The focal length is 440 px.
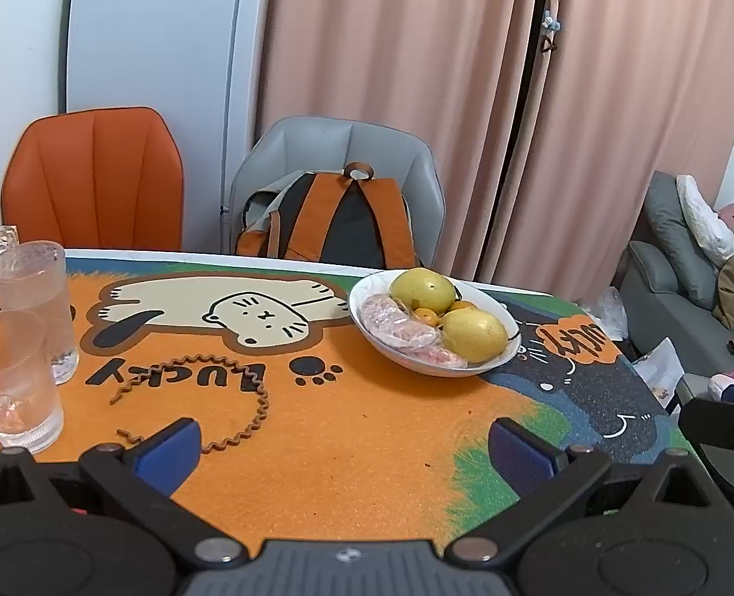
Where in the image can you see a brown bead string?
(263,404)

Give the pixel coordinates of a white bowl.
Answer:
(502, 317)

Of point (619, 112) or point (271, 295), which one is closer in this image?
point (271, 295)

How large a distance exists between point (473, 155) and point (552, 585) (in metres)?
1.75

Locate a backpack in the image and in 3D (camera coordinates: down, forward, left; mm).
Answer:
(337, 222), at (-151, 869, 59)

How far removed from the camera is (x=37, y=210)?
2.717 ft

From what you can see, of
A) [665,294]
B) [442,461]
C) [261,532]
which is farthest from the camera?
[665,294]

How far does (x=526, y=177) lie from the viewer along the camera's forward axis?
171.0 centimetres

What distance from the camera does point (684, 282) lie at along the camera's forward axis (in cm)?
172.7

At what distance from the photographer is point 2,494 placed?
0.06 m

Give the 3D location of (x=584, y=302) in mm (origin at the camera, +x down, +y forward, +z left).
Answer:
(14, 2134, -1158)

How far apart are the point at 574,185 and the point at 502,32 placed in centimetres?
74.7

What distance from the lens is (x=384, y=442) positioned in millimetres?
375

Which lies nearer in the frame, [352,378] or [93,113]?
[352,378]

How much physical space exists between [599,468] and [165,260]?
62.1 centimetres

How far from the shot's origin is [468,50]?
4.740 feet

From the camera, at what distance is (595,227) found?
1894 millimetres

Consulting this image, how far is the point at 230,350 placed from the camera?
44.6 cm

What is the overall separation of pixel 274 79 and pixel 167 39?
560 millimetres

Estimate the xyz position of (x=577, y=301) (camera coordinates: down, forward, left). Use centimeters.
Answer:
(1.1, 212.4, -110.8)
